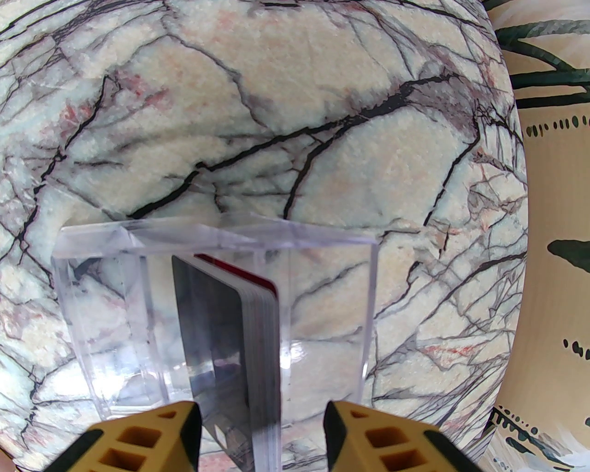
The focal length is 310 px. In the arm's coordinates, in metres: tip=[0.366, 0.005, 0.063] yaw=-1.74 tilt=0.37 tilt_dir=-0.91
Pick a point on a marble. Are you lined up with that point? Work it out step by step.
Marble: pixel (371, 117)
Spot straight below the gripper: (274, 393)
Offset right in the picture ~ 0.076 m
Offset up in the picture ~ 0.099 m
Picture right, in the arm's axes = (cos(yaw), sin(yaw)) = (cos(-1.74), sin(-1.74)) = (-0.168, -0.986)
Picture up, in the arm's axes = (-sin(yaw), cos(yaw)) = (0.986, -0.168)
Move = offset right * picture right + offset up * picture up = 0.076 * (-0.168, -0.986) + 0.099 * (0.986, -0.168) = (0.085, -0.092) m
Goal = tip + move = (0.366, 0.005) + (0.085, -0.092) = (0.451, -0.087) m
Distance to move = sqrt(0.085**2 + (-0.092)**2) = 0.125 m
Lined up (within 0.02 m)? 0.125 >= 0.02, so no
